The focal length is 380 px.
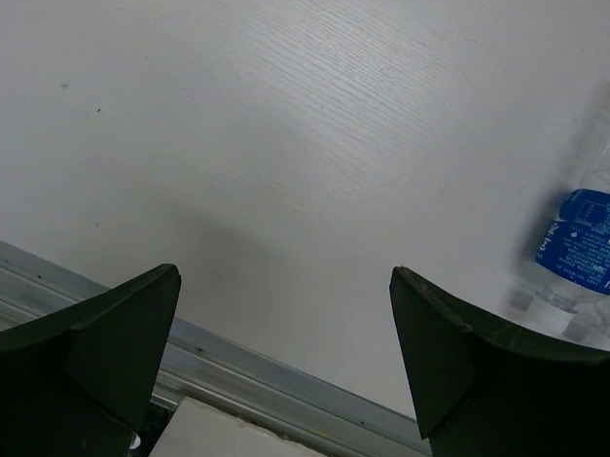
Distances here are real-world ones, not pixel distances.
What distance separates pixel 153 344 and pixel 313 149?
8.19 inches

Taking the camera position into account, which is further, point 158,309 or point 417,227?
point 417,227

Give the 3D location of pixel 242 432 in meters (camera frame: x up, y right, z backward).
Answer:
(-0.191, -0.059, -0.353)

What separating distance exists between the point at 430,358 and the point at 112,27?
0.29m

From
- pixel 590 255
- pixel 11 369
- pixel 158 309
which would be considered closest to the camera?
pixel 11 369

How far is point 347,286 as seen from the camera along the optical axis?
331 millimetres

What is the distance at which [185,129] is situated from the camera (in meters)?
0.28

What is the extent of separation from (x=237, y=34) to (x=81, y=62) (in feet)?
0.37

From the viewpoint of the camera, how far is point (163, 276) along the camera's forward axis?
0.440 feet

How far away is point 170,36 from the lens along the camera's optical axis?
0.27 metres

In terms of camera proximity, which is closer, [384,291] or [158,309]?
[158,309]

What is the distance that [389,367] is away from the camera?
0.36 metres

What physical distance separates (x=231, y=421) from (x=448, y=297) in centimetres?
31.0

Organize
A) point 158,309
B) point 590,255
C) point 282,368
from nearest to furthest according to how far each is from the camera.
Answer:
point 158,309
point 590,255
point 282,368

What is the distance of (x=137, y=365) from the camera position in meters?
0.11

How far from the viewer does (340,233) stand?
318 mm

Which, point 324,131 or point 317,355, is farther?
point 317,355

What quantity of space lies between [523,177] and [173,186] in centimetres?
28.6

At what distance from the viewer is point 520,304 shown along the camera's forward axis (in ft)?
1.16

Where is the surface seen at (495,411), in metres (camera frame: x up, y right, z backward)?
(-0.035, 0.036, -0.072)

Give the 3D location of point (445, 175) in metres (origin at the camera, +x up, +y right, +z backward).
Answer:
(0.043, 0.114, -0.314)

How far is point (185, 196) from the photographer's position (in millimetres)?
298

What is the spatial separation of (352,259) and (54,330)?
0.26 meters
